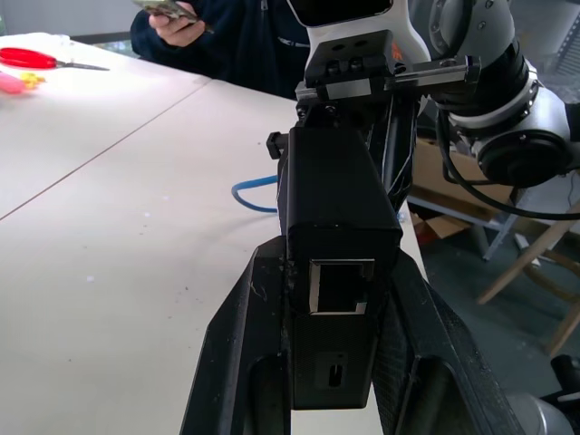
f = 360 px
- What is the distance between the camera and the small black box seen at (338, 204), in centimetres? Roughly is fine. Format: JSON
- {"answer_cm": 8}
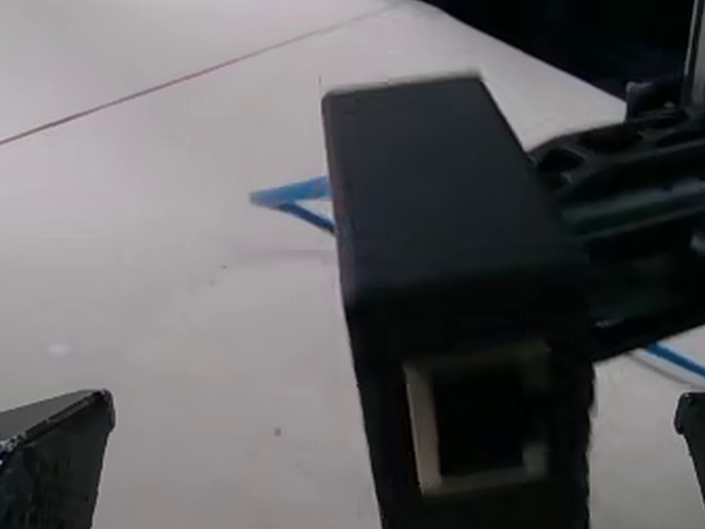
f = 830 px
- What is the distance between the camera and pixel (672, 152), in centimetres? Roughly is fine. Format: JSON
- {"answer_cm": 13}
